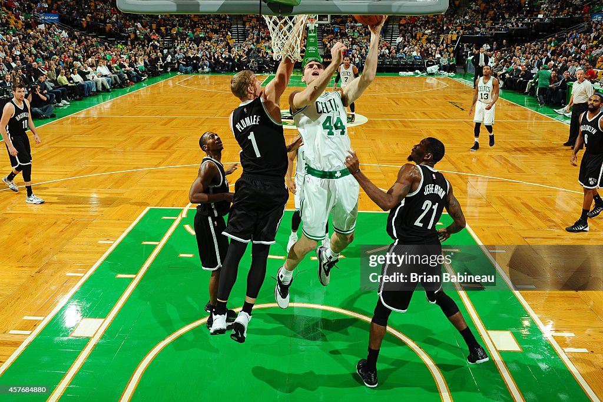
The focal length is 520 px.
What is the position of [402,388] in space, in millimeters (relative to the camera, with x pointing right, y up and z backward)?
(763, -1414, -3934)

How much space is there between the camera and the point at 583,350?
4383 millimetres

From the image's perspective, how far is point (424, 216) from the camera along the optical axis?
3816 millimetres

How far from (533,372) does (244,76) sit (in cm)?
327

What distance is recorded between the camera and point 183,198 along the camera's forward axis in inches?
323

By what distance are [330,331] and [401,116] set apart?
37.7 ft

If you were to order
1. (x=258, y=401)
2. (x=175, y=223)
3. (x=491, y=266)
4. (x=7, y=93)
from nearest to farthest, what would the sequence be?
(x=258, y=401), (x=491, y=266), (x=175, y=223), (x=7, y=93)

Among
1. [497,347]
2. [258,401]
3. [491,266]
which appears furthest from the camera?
[491,266]

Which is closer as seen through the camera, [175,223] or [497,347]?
[497,347]

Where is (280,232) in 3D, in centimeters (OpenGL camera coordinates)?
(-29, -42, -693)

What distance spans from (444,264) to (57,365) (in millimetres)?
4051

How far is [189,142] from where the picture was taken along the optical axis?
468 inches

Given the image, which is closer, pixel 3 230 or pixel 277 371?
pixel 277 371

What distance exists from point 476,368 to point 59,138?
36.7 ft

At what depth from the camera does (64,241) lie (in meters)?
6.55

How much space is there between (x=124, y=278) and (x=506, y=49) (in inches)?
1123

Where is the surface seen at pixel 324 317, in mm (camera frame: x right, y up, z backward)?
(219, -1098, -4906)

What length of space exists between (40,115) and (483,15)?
2998 cm

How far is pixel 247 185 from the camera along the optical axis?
13.8 feet

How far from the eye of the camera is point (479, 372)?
4.11 meters

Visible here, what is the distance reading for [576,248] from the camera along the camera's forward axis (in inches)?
251

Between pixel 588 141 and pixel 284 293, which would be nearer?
pixel 284 293

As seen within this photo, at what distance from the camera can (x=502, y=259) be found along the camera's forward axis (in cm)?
609
